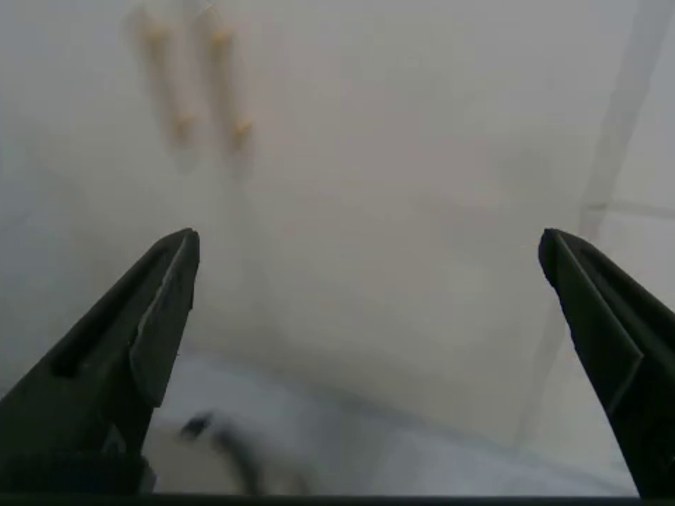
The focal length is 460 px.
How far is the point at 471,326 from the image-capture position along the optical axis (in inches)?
20.50

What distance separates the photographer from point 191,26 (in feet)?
1.397

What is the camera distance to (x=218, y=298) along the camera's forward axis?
2.416 ft

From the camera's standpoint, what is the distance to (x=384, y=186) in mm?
449

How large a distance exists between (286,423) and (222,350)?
18.2cm

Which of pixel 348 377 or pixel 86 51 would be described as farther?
pixel 348 377

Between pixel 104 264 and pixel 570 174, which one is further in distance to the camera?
pixel 104 264

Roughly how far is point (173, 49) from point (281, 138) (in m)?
0.137

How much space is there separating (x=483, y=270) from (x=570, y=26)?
9.20 inches

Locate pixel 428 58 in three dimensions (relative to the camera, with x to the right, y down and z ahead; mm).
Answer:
(71, -152, 355)

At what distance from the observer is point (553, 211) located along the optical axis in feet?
1.292

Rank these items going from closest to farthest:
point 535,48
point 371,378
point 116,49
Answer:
point 535,48 < point 116,49 < point 371,378

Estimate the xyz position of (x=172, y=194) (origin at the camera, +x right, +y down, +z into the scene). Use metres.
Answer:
(-0.218, -0.078, 0.607)

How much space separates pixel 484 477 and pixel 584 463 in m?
0.164

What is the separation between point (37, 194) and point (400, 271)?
0.625m

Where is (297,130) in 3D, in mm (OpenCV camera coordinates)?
(-39, -121, 451)

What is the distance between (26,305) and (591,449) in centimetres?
90.0

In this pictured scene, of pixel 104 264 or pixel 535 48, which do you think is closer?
pixel 535 48

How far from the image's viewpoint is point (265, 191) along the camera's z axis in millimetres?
525

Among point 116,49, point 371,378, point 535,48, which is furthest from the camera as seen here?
point 371,378

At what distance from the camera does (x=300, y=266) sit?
1.925 ft

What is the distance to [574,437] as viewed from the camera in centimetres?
57.1

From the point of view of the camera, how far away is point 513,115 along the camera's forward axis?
0.356m
